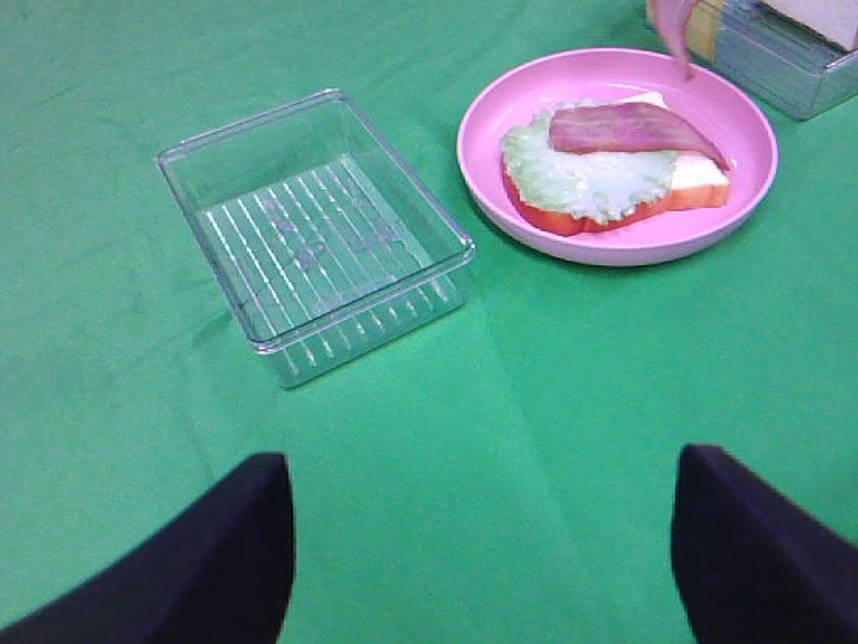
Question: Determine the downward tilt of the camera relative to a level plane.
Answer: About 51 degrees.

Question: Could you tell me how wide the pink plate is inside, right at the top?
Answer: About 201mm.

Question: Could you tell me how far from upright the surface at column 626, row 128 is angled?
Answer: About 81 degrees.

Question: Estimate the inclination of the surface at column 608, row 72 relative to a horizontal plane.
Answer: About 54 degrees.

